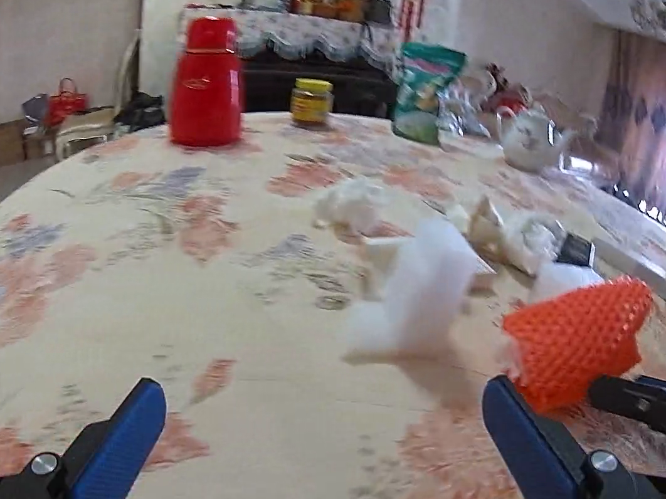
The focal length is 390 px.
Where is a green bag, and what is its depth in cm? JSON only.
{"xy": [426, 93], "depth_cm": 80.3}
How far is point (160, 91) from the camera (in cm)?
228.2
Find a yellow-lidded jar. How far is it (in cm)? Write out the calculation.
Location: (310, 103)
Edge pixels: (289, 101), (333, 104)
Span in pixels = √((333 − 289)² + (104 − 101)²) = 44 px
Real span ≈ 9.7 cm
Distance from the camera = focal length × real span / span in pixels = 390 × 9.7 / 44 = 86.0 cm
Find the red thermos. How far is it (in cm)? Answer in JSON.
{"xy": [207, 81], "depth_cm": 58.1}
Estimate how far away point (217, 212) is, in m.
0.41
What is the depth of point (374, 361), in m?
0.24
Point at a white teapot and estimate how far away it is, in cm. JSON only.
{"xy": [533, 137], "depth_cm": 76.5}
